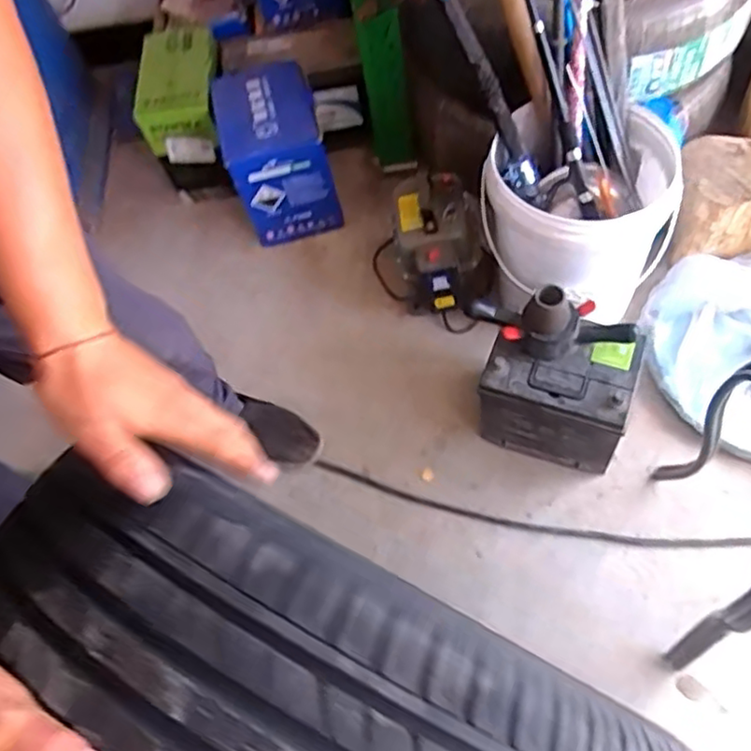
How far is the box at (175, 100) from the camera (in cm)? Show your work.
Opposite edges: (167, 28), (164, 156)
True span ≈ 26.9 cm
Apparent span = sqrt((167 - 164)^2 + (156 - 28)^2) = 128 px
Focal length ≈ 660 px
Distance = focal length * true span / apparent span = 660 * 26.9 / 128 = 138.7 cm
